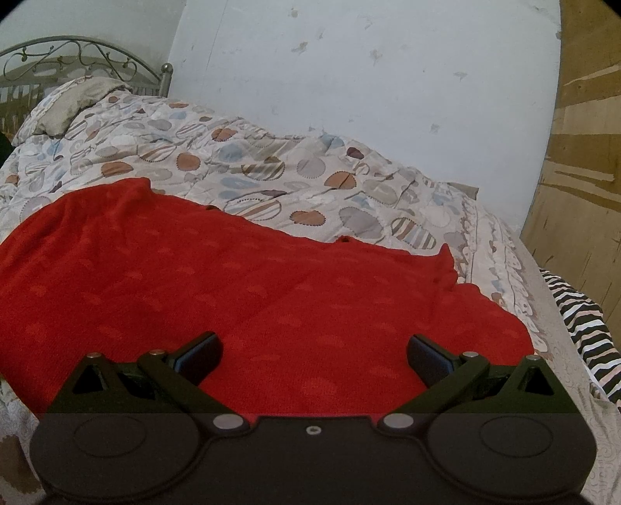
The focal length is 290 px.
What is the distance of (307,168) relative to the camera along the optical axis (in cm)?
55.2

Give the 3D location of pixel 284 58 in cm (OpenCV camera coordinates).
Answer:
(-16.4, -115.0, 129.2)

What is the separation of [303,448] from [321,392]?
8.4 centimetres

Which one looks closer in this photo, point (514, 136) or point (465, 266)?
point (465, 266)

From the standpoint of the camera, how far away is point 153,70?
1.362m

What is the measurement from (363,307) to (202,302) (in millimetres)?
106

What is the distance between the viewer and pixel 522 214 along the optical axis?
3.967 ft

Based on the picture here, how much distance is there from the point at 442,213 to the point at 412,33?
1244 mm

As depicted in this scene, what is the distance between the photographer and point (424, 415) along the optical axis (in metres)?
0.057

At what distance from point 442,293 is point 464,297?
0.020 m

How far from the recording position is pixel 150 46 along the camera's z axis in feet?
4.033

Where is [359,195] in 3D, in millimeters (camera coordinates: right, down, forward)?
(79, -123, 488)

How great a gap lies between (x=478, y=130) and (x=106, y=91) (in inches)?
63.68

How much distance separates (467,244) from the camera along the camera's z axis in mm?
446

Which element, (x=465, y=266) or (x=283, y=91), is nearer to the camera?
(x=465, y=266)

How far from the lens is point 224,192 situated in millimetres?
427

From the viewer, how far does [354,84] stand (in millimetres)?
1259

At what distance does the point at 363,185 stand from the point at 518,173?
1177 millimetres

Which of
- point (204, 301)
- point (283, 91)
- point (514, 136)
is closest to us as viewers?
point (204, 301)

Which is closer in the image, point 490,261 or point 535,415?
point 535,415

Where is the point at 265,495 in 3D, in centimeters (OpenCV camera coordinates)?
(-0.8, 3.7, 3.6)

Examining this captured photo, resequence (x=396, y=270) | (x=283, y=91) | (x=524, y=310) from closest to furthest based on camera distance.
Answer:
1. (x=396, y=270)
2. (x=524, y=310)
3. (x=283, y=91)

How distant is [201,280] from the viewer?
0.189 meters
